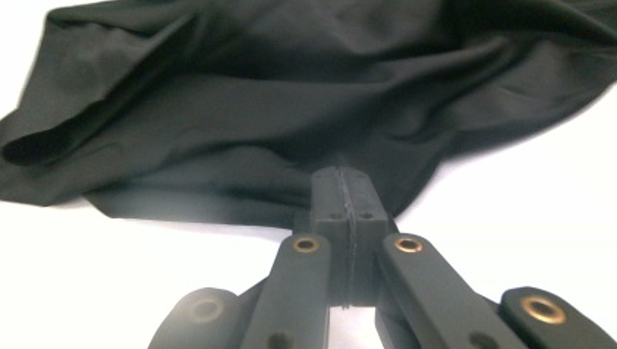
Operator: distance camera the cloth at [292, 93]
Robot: Around 149 mm.
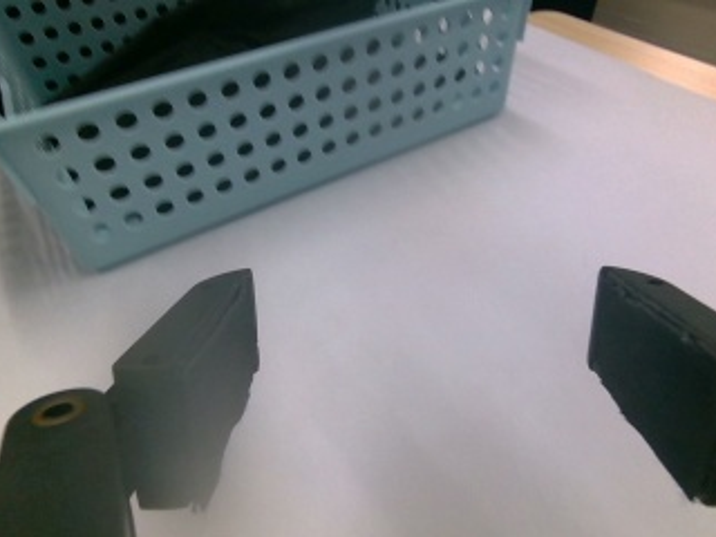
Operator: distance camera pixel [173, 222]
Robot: Around 246 mm.
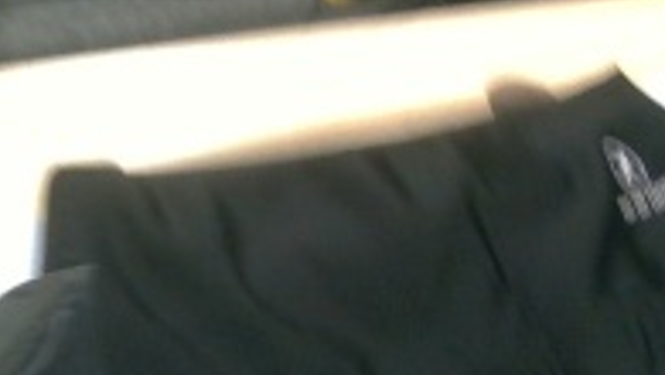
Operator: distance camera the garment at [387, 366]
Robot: Around 247 mm.
